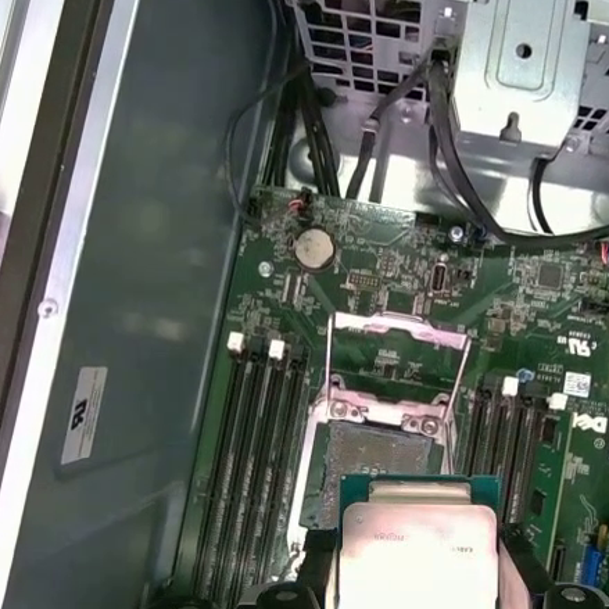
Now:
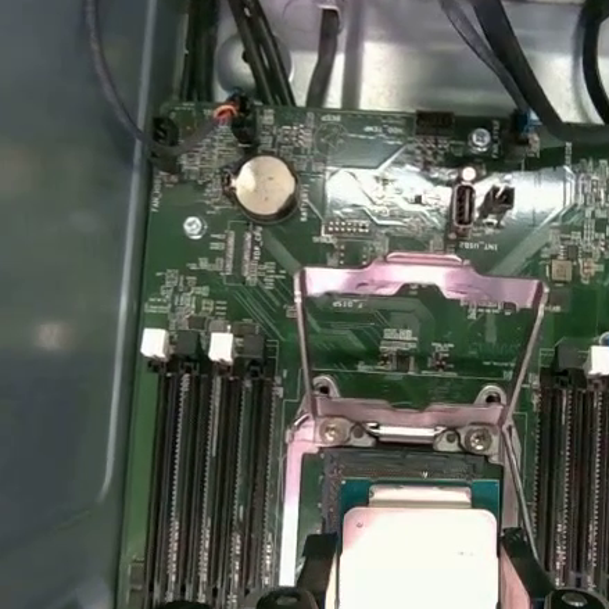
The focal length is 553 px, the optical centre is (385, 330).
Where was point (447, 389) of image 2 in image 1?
[415, 392]
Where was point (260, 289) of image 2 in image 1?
[302, 313]
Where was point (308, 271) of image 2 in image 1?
[336, 314]
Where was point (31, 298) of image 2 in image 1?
[180, 311]
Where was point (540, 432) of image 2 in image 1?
[470, 427]
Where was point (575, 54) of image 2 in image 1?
[529, 179]
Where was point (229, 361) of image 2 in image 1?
[279, 358]
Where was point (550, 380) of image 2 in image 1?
[479, 395]
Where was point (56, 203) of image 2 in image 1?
[197, 257]
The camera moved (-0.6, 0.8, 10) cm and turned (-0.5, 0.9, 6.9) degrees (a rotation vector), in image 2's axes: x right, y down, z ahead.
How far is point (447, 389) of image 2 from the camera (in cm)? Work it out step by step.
Match in image 1: (415, 392)
Lens distortion: small
With the camera's turn undone = (415, 392) rotated by (0.5, -0.9, -6.9) degrees = (413, 384)
Parallax in x = 413 - 447 = -34 px
Pixels from centre = 413 - 385 = 28 px
Depth = (focal length * move right - pixels from centre * move ahead) / parallax = (553 * (-0.6) - 28 * 10) / (-34) = (-331.8 - 280) / (-34) = -611.8 / (-34) = 18.0 cm
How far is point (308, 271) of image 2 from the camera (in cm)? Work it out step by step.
Match in image 1: (336, 314)
Lens distortion: small
With the camera's turn undone = (336, 314) rotated by (0.5, -0.9, -6.9) degrees = (325, 316)
Parallax in y = 316 - 271 = 45 px
Pixels from centre = 316 - 330 = -14 px
Depth = (focal length * move down - pixels from centre * move ahead) / parallax = (553 * 0.8 - (-14) * 10) / 45 = (442.4 - (-140)) / 45 = 582.4 / 45 = 12.9 cm
